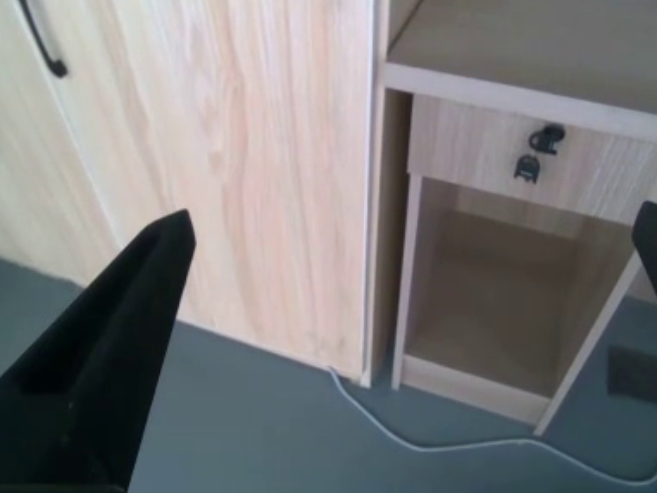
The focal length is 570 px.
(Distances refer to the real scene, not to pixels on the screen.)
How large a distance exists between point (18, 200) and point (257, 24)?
0.597m

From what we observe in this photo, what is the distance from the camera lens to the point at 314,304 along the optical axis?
838 mm

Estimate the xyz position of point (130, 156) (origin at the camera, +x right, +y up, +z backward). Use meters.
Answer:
(-0.254, 0.116, -0.736)

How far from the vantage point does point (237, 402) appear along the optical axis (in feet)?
3.309

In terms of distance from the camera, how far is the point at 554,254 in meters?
1.043

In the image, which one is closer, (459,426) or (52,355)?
(52,355)

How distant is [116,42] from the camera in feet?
2.001

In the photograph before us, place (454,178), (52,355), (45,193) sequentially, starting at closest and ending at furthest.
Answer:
(52,355) → (454,178) → (45,193)

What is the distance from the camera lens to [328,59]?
537mm

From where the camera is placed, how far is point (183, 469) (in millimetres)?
937

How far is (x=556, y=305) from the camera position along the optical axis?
0.975 meters

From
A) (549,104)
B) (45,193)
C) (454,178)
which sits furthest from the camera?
(45,193)

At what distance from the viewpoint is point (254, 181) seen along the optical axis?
0.693 meters

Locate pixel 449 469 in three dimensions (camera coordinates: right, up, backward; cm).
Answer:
(20.5, -37.6, -92.4)

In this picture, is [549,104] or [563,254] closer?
[549,104]

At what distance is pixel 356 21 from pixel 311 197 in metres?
0.233

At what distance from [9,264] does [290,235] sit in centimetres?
76.0

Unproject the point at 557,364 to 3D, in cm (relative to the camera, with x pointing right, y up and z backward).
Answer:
(37.9, -19.5, -89.6)

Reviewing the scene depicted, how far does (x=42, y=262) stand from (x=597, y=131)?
37.80 inches

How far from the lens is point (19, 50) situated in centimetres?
66.8

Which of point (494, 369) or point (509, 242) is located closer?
point (494, 369)

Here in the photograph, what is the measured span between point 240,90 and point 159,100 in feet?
0.364

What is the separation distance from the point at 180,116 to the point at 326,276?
287 mm
